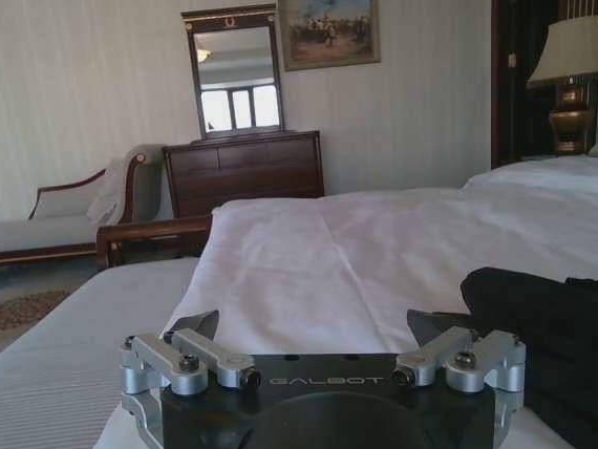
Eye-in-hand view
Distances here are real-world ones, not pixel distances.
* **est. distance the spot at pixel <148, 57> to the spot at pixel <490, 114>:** 2.83 meters
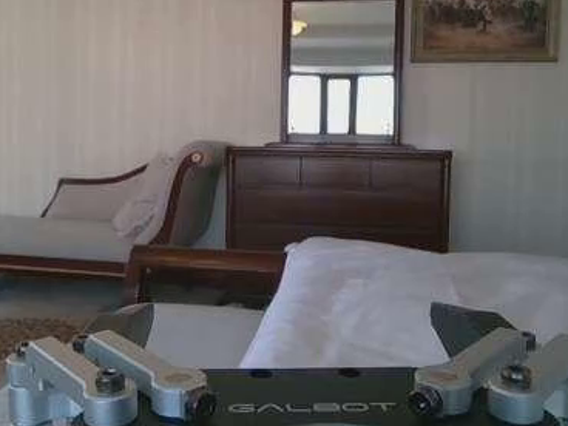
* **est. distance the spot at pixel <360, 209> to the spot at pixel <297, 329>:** 2.18 meters
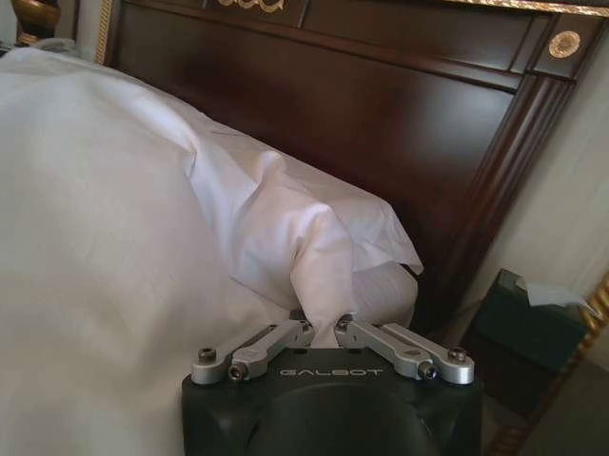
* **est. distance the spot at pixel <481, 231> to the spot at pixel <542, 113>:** 0.21 meters
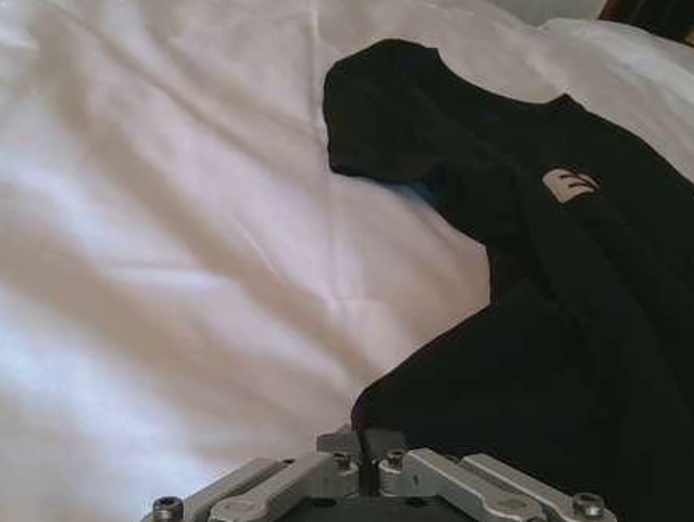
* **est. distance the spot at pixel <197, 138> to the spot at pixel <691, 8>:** 3.62 meters
